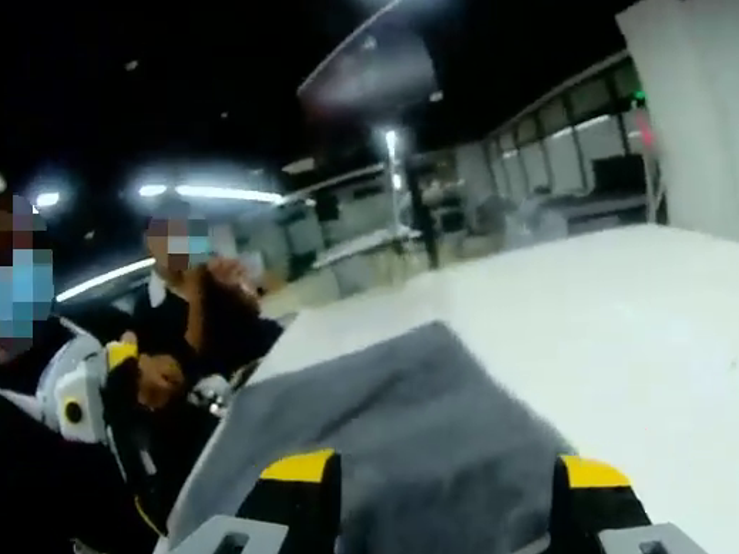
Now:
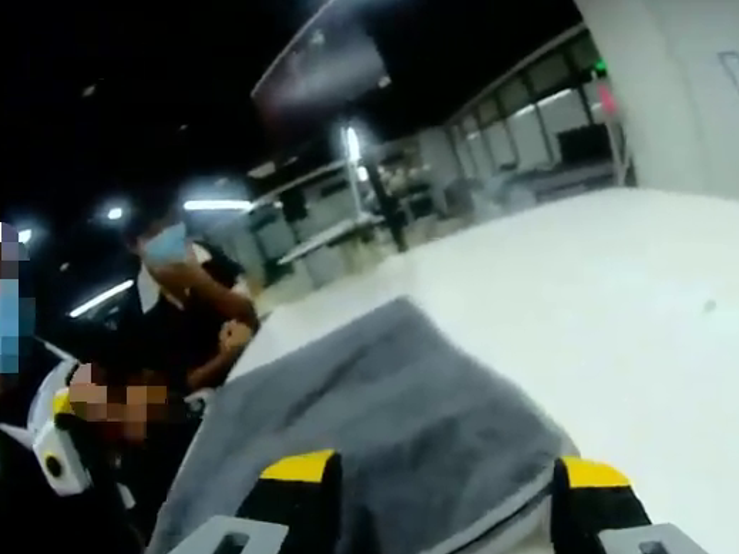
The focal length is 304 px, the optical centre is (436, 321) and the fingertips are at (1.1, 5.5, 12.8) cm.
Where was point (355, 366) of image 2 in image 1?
[391, 390]
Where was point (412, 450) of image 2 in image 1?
[451, 488]
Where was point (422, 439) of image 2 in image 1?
[460, 477]
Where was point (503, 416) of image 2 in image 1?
[539, 457]
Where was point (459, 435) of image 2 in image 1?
[496, 472]
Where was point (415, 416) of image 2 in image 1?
[453, 449]
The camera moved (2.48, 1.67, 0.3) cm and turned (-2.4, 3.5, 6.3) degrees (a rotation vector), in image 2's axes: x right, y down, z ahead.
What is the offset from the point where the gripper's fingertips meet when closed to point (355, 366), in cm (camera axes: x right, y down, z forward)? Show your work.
Match in image 1: (391, 390)
Lens distortion: too large to triangulate
Depth ≈ 31.2 cm
Right of the camera ≈ -8.6 cm
Down from the camera ≈ 4.8 cm
From the fingertips = (right, down, depth) − fingertips = (-8.6, 4.8, 31.2) − (1.1, 5.5, 12.8) = (-9.7, -0.7, 18.4) cm
Between the fingers? no
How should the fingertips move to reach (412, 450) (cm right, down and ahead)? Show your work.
Match in image 1: (451, 488)
Lens distortion: too large to triangulate
Depth ≈ 17.9 cm
Right of the camera ≈ -1.5 cm
Down from the camera ≈ 8.1 cm
From the fingertips = (right, down, depth) − fingertips = (-1.5, 8.1, 17.9) − (1.1, 5.5, 12.8) = (-2.6, 2.6, 5.1) cm
Between the fingers? no
